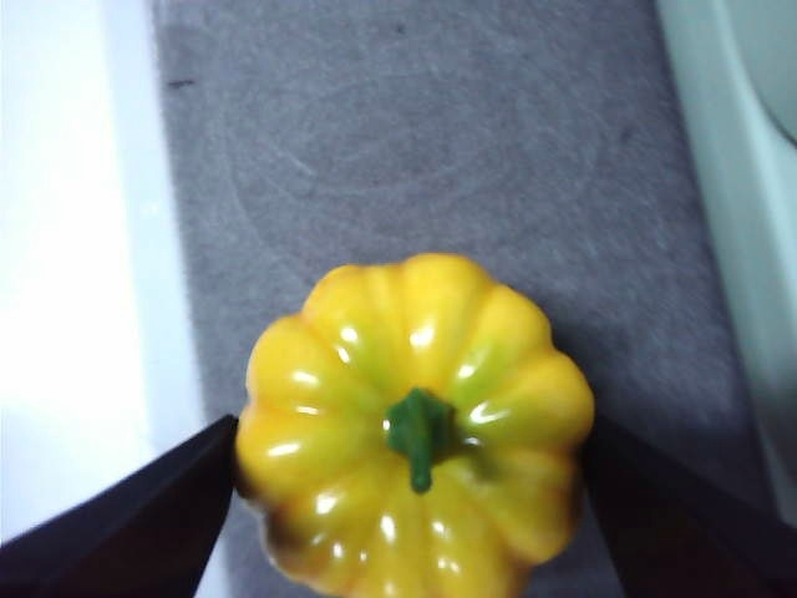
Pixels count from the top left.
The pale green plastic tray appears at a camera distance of 0.116 meters.
